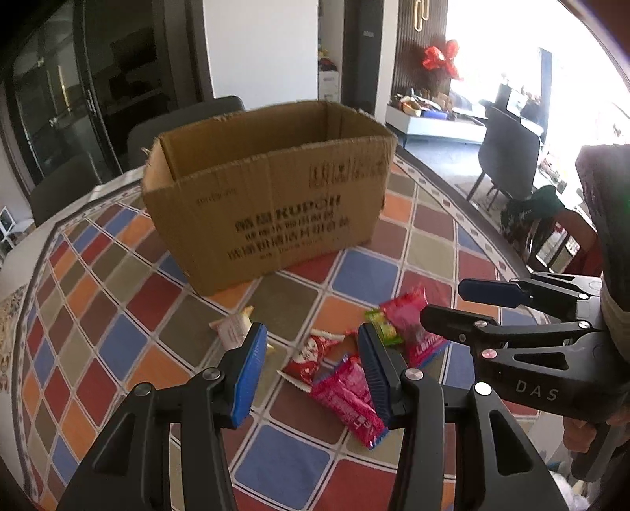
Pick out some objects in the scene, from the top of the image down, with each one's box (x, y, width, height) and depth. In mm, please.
1. gray chair: [127, 96, 117, 73]; 483 mm
2. brown cardboard box: [143, 101, 254, 195]; 180 mm
3. white cabinet: [385, 105, 101, 42]; 2058 mm
4. red candy wrapper: [380, 285, 66, 82]; 220 mm
5. beige snack packet: [209, 306, 64, 45]; 209 mm
6. green snack packet: [364, 309, 40, 37]; 219 mm
7. red candy wrapper: [282, 329, 63, 57]; 197 mm
8. red candy wrapper: [310, 357, 78, 92]; 184 mm

